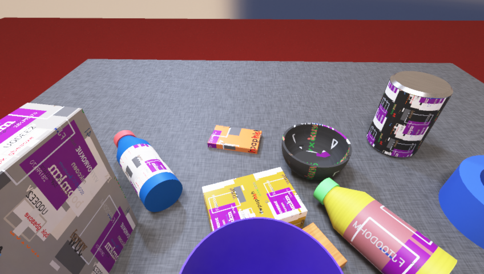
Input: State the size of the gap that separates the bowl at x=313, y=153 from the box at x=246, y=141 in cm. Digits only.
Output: 4
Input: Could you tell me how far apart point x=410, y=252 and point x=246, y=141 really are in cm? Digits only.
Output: 24
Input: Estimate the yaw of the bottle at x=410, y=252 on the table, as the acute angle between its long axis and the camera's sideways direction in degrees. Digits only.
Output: 55
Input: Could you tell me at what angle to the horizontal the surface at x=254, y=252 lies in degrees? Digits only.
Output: 86
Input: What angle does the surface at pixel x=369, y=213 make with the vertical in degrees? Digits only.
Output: 75
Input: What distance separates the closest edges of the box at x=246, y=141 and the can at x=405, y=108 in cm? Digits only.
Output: 17
